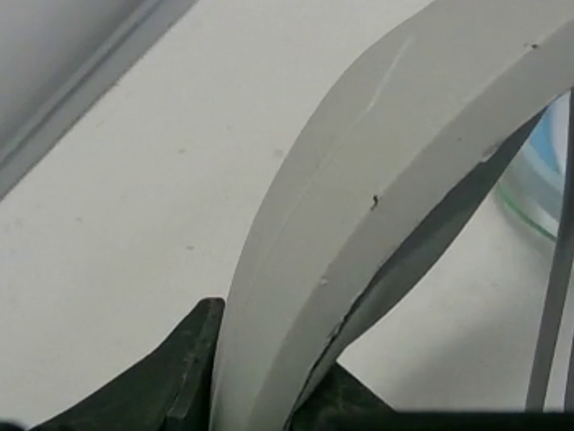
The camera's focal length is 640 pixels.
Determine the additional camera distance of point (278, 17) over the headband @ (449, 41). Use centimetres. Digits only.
43.3
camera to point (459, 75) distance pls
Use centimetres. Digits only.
7.7
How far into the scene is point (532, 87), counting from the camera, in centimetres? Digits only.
7.2
